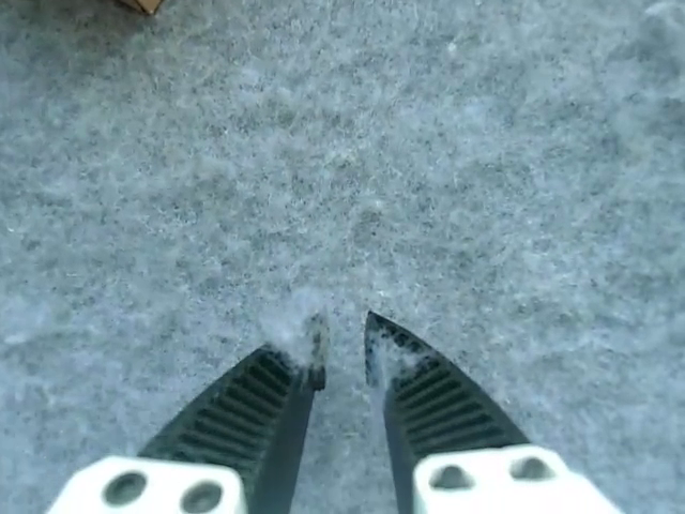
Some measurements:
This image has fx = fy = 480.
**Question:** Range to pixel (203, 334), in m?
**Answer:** 0.137 meters

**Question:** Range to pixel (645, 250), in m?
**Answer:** 0.129 meters

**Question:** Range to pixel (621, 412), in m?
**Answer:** 0.126 meters

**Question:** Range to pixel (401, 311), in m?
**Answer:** 0.133 meters

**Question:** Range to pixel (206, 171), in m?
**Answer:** 0.141 meters

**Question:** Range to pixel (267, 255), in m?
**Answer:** 0.138 meters

